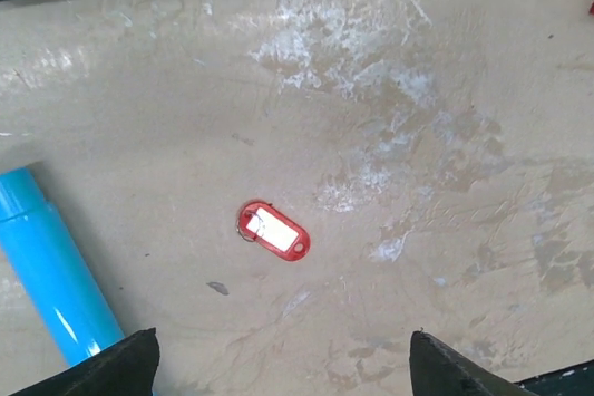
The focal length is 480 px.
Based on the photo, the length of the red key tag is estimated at five centimetres.
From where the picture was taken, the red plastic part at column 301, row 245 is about thirty centimetres away.
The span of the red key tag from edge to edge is two centimetres.
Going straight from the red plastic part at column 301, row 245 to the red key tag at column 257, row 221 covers three centimetres.
